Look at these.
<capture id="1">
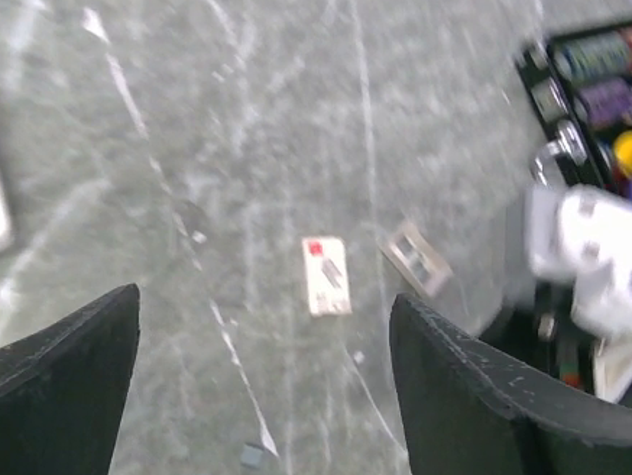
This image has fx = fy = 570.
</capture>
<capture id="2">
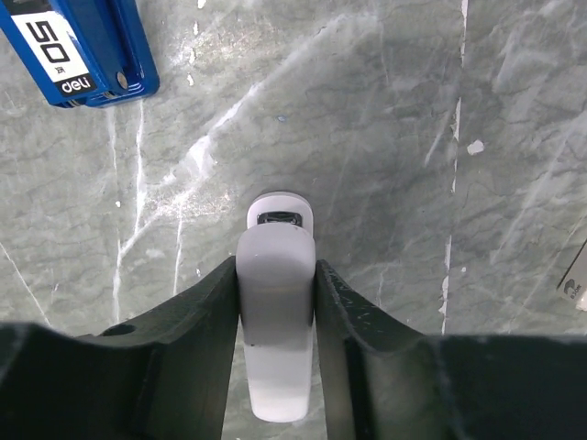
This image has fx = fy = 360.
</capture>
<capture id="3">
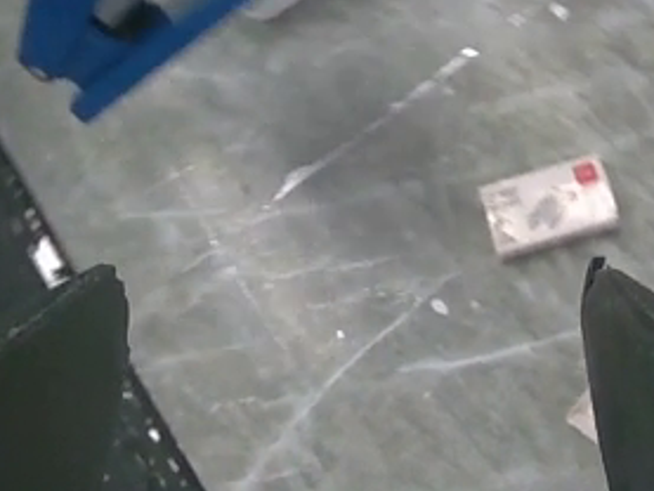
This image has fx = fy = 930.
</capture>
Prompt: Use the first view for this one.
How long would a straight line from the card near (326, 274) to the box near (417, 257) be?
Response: 94 millimetres.

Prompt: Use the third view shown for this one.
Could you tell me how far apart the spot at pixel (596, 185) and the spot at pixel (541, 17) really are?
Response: 85 millimetres.

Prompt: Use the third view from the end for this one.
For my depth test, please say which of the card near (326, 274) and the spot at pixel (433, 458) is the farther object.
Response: The card near (326, 274).

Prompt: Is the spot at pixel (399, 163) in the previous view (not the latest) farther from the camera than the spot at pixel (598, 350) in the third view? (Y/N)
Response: Y.

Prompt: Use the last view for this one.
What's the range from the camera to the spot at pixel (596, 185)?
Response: 378 millimetres.

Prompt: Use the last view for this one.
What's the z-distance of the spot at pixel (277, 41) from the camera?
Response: 440 millimetres.

